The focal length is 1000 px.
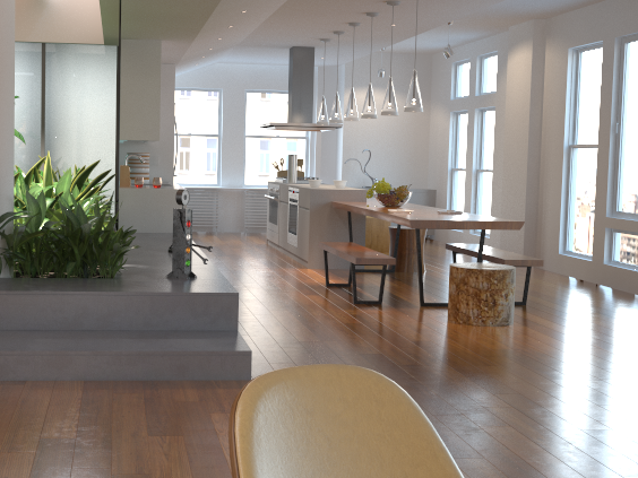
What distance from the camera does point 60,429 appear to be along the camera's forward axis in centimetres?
407

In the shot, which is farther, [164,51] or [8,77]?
[164,51]

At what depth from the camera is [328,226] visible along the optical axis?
34.2 ft

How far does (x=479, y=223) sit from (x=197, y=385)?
11.0 ft

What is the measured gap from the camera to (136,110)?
9725mm

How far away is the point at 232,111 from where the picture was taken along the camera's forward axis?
1499 cm

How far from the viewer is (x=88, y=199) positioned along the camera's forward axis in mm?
6835

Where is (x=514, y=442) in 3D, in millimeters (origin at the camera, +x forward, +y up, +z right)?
(4208, -834, 795)

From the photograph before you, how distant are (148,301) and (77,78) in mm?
5276

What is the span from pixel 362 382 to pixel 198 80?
13.3 m

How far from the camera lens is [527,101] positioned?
1126 cm

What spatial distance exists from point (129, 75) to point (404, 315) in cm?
396

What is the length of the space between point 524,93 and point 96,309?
708 centimetres

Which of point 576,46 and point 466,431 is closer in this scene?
point 466,431

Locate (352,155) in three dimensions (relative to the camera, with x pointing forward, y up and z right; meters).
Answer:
(14.86, 1.23, 0.48)

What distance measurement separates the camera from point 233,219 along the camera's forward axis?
15.1 metres

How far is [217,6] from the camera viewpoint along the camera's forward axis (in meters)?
7.48

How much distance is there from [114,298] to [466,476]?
2.54 metres

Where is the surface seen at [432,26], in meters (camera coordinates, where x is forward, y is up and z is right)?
(10.45, 2.19, 1.16)

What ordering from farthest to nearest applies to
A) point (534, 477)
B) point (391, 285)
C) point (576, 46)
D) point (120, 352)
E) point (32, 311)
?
point (576, 46), point (391, 285), point (32, 311), point (120, 352), point (534, 477)

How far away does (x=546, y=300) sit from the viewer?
28.4 feet

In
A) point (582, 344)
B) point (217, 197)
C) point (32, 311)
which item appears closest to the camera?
point (32, 311)

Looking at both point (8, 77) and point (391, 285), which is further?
point (391, 285)
